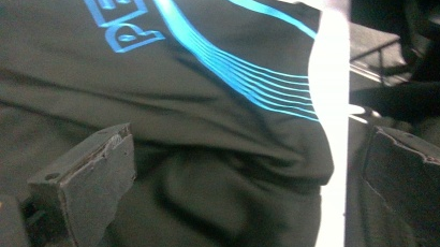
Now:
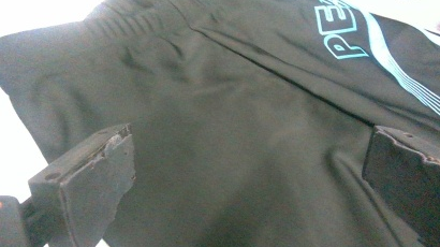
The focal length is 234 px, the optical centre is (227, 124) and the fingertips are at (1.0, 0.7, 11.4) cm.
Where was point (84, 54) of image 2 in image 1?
out of view
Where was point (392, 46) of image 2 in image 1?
[192, 18]
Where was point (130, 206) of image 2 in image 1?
out of view
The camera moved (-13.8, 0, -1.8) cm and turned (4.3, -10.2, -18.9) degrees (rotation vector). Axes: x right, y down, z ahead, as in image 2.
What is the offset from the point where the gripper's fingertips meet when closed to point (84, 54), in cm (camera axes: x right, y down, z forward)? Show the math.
Same point in image 1: out of view, so can't triangulate
Depth by eye ≈ 17.4 cm
Right of the camera ≈ -10.8 cm
Down from the camera ≈ -5.3 cm
From the fingertips = (right, down, depth) − fingertips = (-10.8, -5.3, 17.4) − (1.0, 0.7, 11.4) = (-11.8, -6.0, 6.0) cm
Would closing now pinch that exact spot? no
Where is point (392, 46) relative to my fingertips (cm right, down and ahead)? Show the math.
Same point in image 1: (192, 18)
Lens distortion: small
Corrected for the turn = (192, 18) rotated by (-4.3, 10.2, 18.9) degrees = (266, 39)
Shift in x = 266 − 392 = -126 px
Pixels from centre = 266 − 227 = 39 px
Depth = (focal length × move right − pixels from centre × move ahead) ÷ shift = (234 × (-13.8) − 39 × (-1.8)) ÷ (-126) = (-3229.2 − (-70.2)) ÷ (-126) = -3159 ÷ (-126) = 25.1 cm
Right of the camera ≈ 17.9 cm
Down from the camera ≈ -8.5 cm
From the fingertips = (right, down, depth) − fingertips = (17.9, -8.5, 25.1) − (1.0, 0.7, 11.4) = (16.9, -9.2, 13.7) cm
Would closing now pinch that exact spot? no
